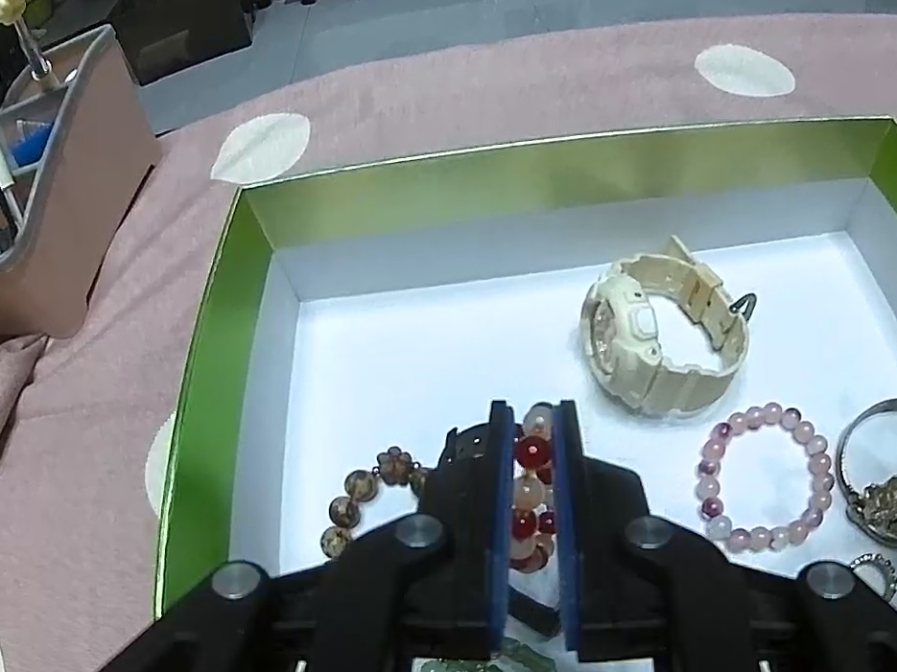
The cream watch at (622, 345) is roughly 0.059 m across.
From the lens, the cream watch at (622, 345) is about 0.194 m away.
